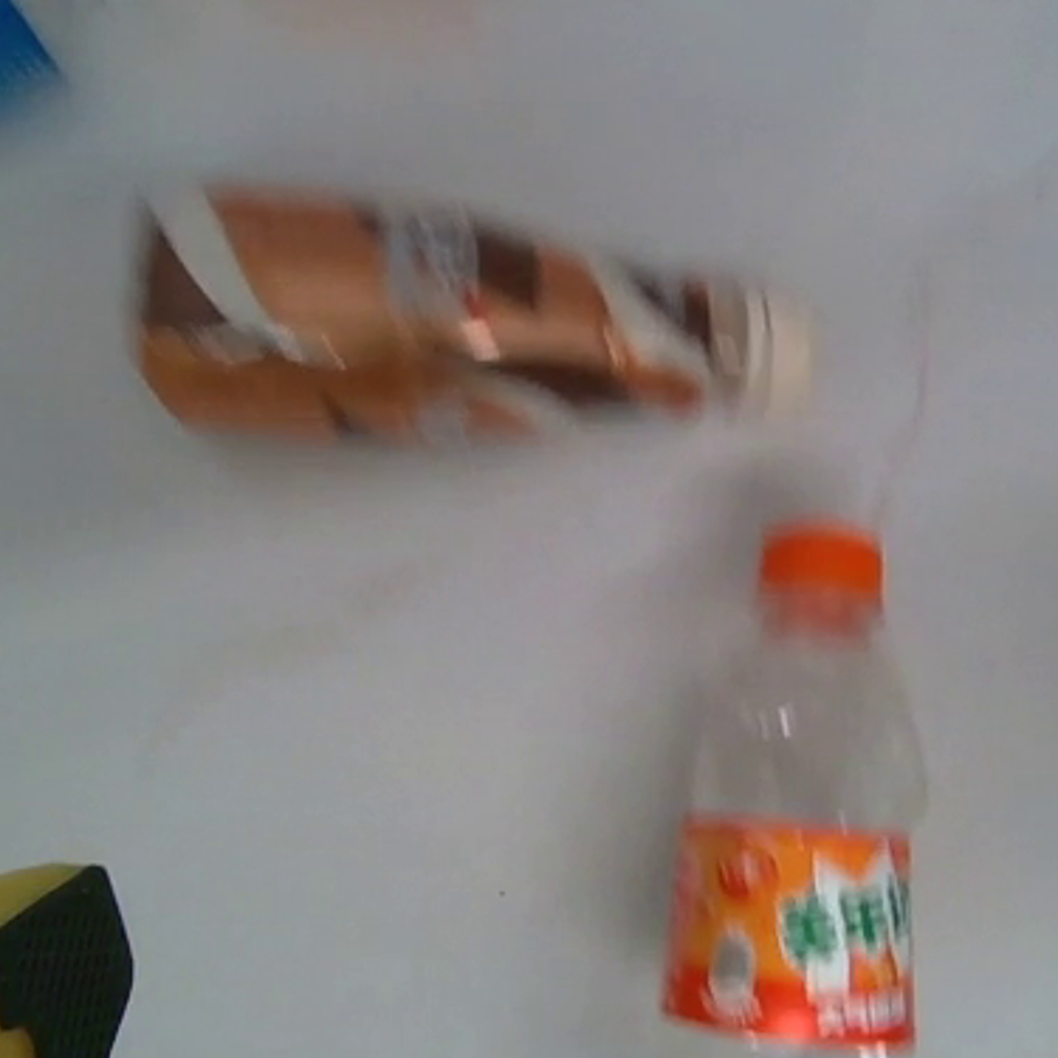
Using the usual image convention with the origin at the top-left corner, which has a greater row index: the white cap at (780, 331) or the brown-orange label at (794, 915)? the brown-orange label
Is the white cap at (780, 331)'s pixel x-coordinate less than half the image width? no
